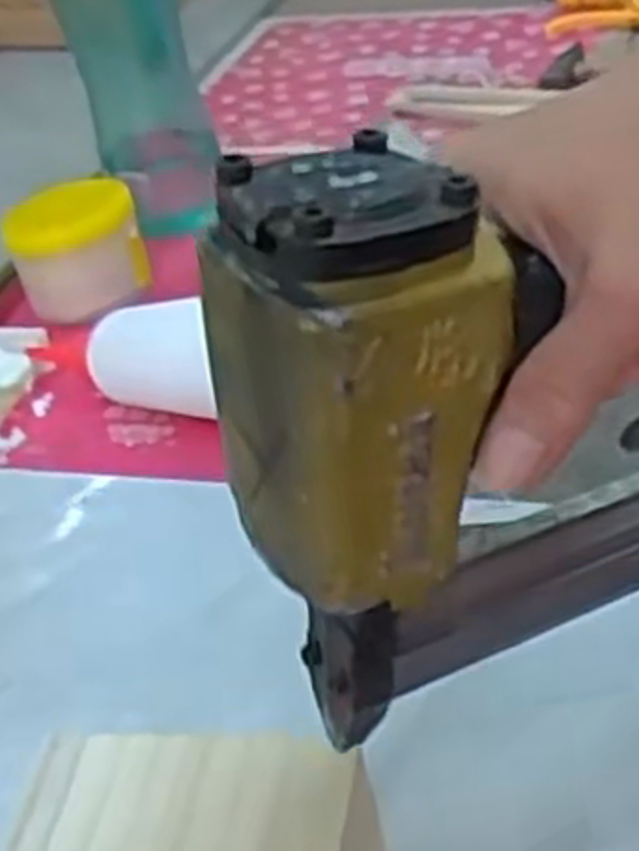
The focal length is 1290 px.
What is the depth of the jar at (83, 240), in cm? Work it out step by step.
Endpoints: (51, 184), (109, 311)
Physical size ≈ 8.4 cm
Size in pixels = sqrt((109 - 51)^2 + (311 - 184)^2) = 140 px
Distance from the camera = focal length * physical size / size in pixels = 1290 * 8.4 / 140 = 77.4 cm
